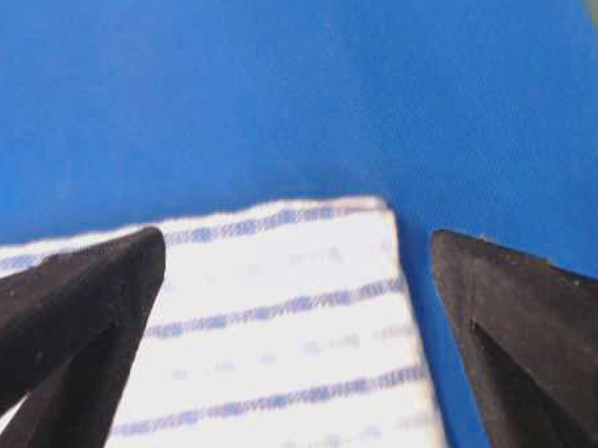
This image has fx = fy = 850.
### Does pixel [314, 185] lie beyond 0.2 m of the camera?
yes

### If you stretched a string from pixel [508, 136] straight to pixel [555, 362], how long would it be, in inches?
Around 7.8 in.

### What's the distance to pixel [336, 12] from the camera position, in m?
0.298 m, roughly.

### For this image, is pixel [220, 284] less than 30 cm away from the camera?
yes

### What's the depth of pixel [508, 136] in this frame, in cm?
28.7 cm.

